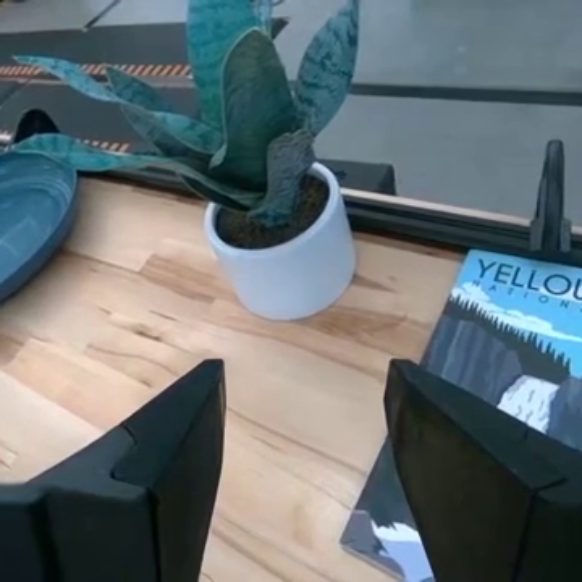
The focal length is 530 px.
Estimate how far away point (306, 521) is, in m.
0.306
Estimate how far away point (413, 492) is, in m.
0.091
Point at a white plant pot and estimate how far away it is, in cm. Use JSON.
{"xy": [291, 275], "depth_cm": 35.9}
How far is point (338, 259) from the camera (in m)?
0.374
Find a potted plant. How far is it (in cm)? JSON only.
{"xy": [248, 147], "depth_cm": 27.4}
